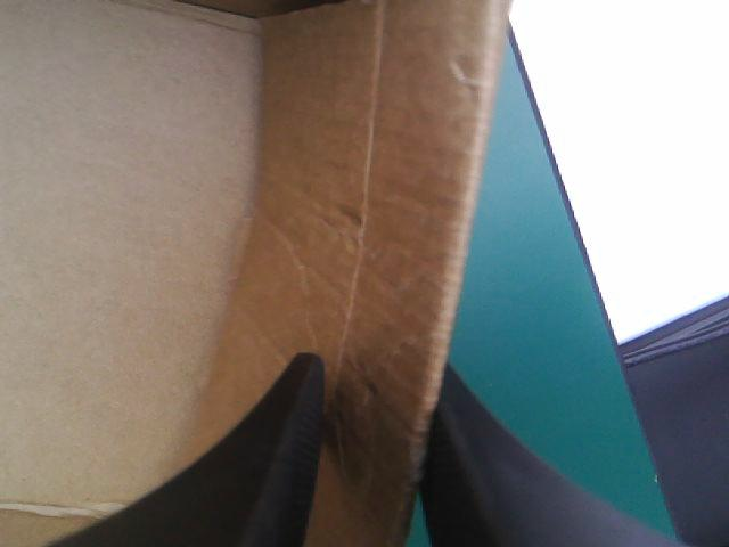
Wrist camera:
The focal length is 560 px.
### Estimate depth: the spot at pixel (x=721, y=241).
A) 47.9 cm B) 26.5 cm
B

### Is the spot at pixel (x=621, y=165) nearer to the camera than the spot at pixel (x=276, y=466), or the other way round?
A) the spot at pixel (x=621, y=165) B) the spot at pixel (x=276, y=466)
B

### Camera distance of the spot at pixel (x=533, y=507)?
A) 15.4 cm B) 10.2 cm C) 6.8 cm D) 4.5 cm
C

### I'd like the distance from the camera to the spot at pixel (x=621, y=107).
A) 10.6 cm B) 24.1 cm C) 16.0 cm D) 36.4 cm
B

### Can you tell how far the spot at pixel (x=284, y=389) is from the camera?
A) 10.0 cm B) 6.7 cm
A

### how far the spot at pixel (x=270, y=498) from the spot at pixel (x=276, y=466)
0.8 cm

### Find the depth of the spot at pixel (x=270, y=498).
A) 14.3 cm B) 29.6 cm C) 3.4 cm D) 6.9 cm
D

